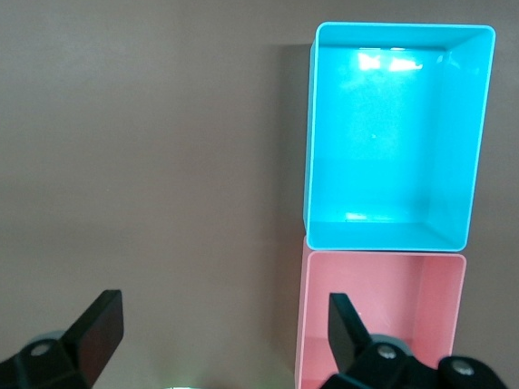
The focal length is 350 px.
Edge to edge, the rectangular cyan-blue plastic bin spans 0.243 m.
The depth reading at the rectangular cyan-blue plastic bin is 0.574 m.
